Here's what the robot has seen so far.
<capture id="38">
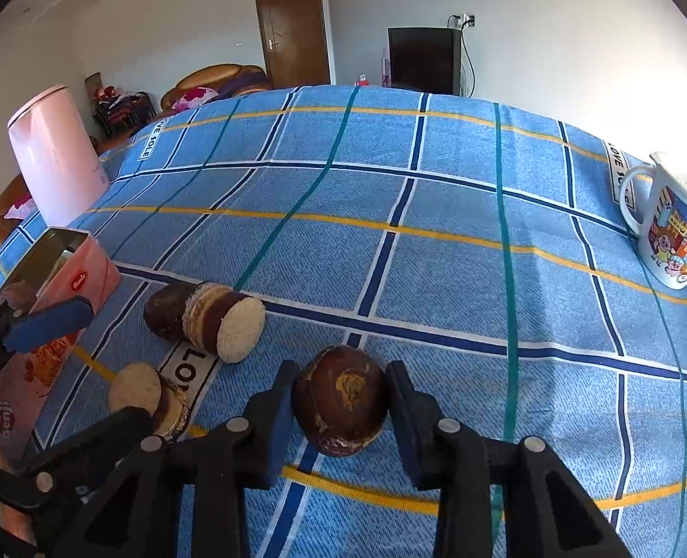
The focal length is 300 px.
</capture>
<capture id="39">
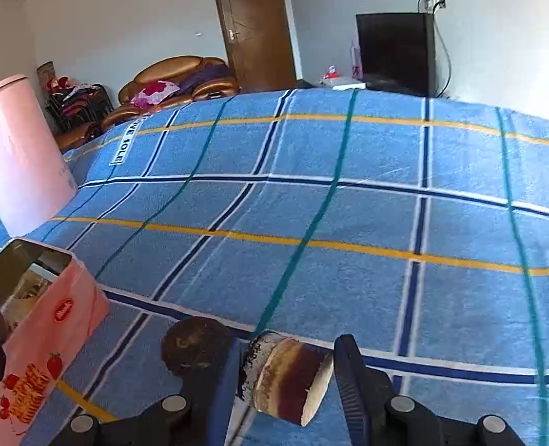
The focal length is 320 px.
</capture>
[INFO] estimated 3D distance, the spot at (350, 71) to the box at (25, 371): 291.9 cm.
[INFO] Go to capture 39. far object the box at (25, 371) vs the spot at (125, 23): The spot at (125, 23).
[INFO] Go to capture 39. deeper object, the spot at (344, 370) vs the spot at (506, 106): The spot at (506, 106).
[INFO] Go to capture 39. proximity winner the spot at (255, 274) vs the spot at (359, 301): The spot at (359, 301).
